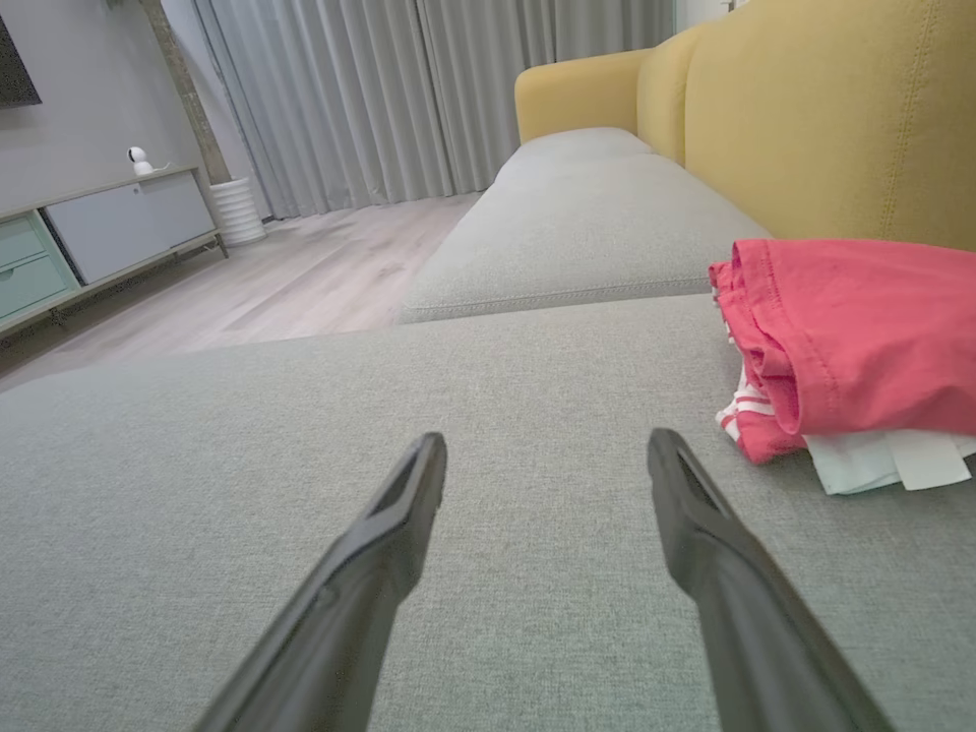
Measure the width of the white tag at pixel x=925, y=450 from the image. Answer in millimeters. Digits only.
26
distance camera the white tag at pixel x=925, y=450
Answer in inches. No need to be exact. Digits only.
8
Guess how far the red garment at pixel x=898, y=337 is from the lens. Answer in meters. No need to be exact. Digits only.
0.22
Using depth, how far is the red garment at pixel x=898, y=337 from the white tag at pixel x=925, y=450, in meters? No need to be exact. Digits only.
0.05
